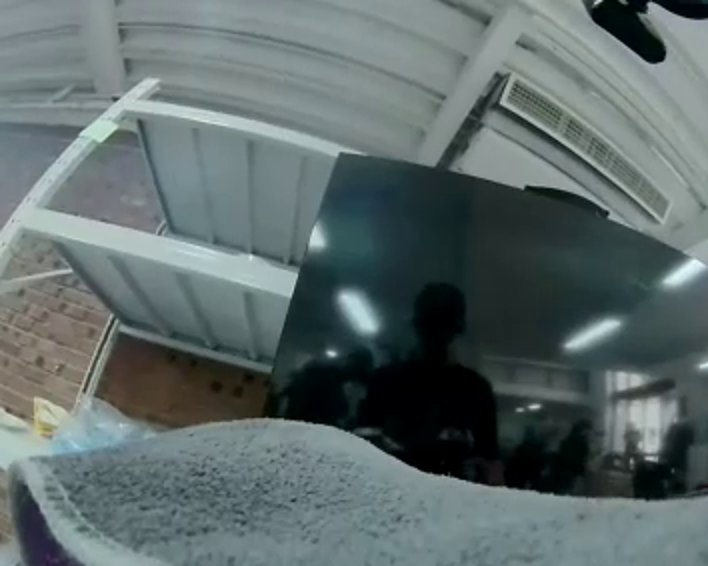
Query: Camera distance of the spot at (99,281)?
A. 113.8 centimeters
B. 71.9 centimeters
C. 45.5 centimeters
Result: B
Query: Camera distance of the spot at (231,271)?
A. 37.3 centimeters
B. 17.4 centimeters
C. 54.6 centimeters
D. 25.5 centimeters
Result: C
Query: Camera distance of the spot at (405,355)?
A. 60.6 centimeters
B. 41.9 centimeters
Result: B
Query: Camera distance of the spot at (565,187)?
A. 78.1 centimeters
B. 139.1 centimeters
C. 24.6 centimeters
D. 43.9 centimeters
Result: B
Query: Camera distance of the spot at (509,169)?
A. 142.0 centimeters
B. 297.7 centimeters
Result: A
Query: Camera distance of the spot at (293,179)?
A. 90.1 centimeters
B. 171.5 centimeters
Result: A
